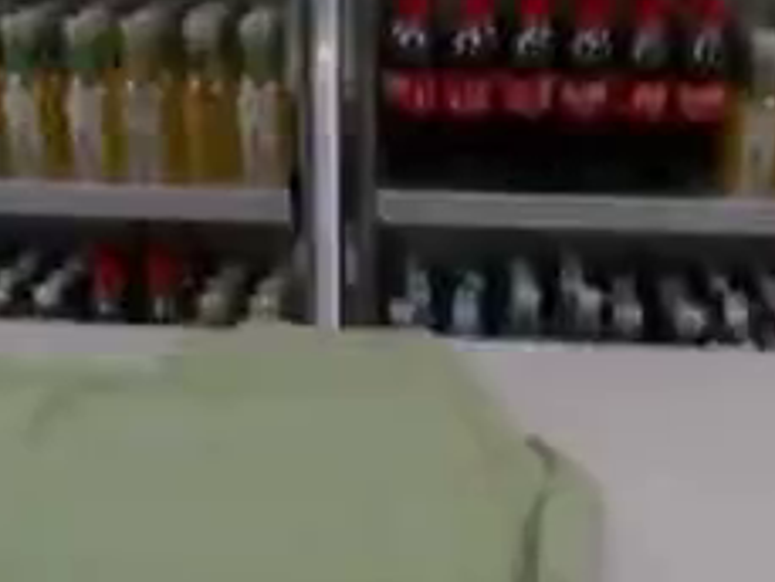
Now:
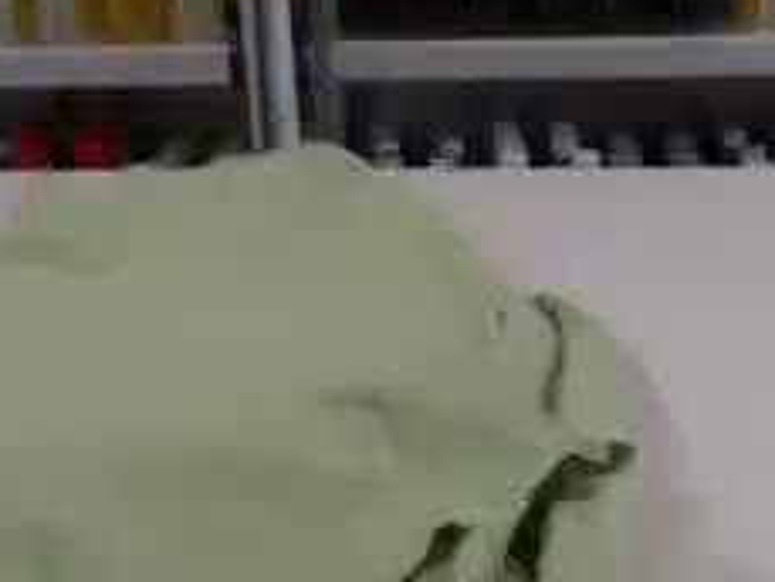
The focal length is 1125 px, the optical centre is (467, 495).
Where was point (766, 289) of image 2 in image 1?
[710, 449]
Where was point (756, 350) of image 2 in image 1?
[697, 495]
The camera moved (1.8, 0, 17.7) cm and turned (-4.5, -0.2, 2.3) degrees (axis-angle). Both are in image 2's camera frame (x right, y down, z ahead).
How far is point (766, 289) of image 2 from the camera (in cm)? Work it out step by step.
Same point in image 1: (710, 449)
Lens distortion: small
Without the rotation = (710, 449) rotated by (4.5, 0.2, -2.3) degrees = (712, 350)
Parallax in y = 350 - 289 = 61 px
Pixels from centre = 350 - 495 = -145 px
Depth = (focal length * move down - pixels from centre * move ahead) / parallax = (1125 * 0 - (-145) * 17.7) / 61 = (0 - (-2566.5)) / 61 = 2566.5 / 61 = 42.1 cm
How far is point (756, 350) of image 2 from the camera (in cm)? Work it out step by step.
Same point in image 1: (697, 495)
Lens distortion: small
Without the rotation = (697, 495) rotated by (4.5, 0.2, -2.3) degrees = (700, 397)
Parallax in x = 700 - 756 = -56 px
Pixels from centre = 700 - 467 = 233 px
Depth = (focal length * move right - pixels from centre * move ahead) / parallax = (1125 * 1.8 - 233 * 17.7) / (-56) = (2025 - 4124.1) / (-56) = -2099.1 / (-56) = 37.5 cm
